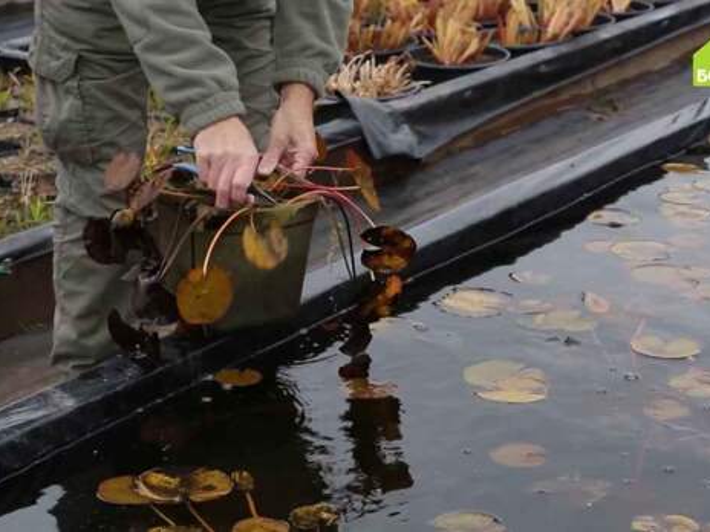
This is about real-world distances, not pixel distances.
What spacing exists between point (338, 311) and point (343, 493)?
0.67 meters

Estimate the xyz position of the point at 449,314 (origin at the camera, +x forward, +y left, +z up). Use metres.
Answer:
(3.37, -0.22, -0.11)

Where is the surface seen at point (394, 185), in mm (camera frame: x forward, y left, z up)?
(4653, -123, 254)

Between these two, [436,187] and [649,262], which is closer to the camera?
[649,262]

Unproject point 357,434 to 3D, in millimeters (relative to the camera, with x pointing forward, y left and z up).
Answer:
(2805, -4, -322)

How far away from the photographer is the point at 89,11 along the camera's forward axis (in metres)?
2.56

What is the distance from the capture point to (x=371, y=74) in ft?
16.1

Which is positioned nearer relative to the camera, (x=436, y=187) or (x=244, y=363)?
(x=244, y=363)

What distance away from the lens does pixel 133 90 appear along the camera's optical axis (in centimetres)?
270

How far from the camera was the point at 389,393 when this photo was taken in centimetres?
296

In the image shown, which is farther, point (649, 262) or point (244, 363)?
point (649, 262)

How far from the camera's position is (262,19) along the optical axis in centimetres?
278

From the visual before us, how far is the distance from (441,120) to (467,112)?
0.52 ft

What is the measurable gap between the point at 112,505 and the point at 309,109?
2.56ft

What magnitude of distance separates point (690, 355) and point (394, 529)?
1.00 meters

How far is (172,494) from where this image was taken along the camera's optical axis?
2.52 metres

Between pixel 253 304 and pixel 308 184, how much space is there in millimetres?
274

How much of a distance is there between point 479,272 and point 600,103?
86.2 inches

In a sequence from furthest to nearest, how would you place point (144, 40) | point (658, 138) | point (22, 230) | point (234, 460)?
point (658, 138), point (22, 230), point (234, 460), point (144, 40)

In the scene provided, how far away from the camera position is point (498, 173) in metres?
4.82

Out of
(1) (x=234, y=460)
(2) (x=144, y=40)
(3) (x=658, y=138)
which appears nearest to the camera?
(2) (x=144, y=40)

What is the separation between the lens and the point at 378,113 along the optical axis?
181 inches

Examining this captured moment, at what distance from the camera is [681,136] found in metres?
4.63
